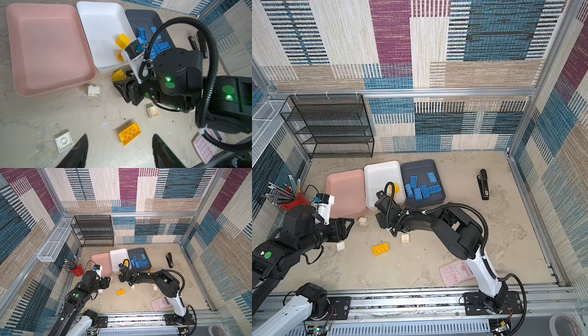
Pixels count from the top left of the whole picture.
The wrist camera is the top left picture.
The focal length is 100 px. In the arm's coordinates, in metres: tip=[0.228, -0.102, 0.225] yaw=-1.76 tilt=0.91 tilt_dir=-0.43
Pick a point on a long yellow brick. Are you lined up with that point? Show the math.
Long yellow brick: pixel (129, 133)
Where the gripper would land if it went straight down: (96, 131)
Gap right in the picture ≈ 0.094 m
Gap up in the picture ≈ -0.004 m
Picture right, in the arm's axes = (cos(yaw), sin(yaw)) = (cos(-1.76), sin(-1.76)) = (-0.188, -0.982)
Picture up, in the arm's axes = (-sin(yaw), cos(yaw)) = (0.982, -0.188)
Move = gap right * picture right + gap up * picture up = 0.094 * (-0.188, -0.982) + (-0.004) * (0.982, -0.188) = (-0.022, -0.092) m
Target = tip + move = (0.228, -0.102) + (-0.022, -0.092) = (0.206, -0.194) m
Distance to move = sqrt((-0.022)^2 + (-0.092)^2) = 0.095 m
Lined up (within 0.02 m)? 0.095 >= 0.02, so no
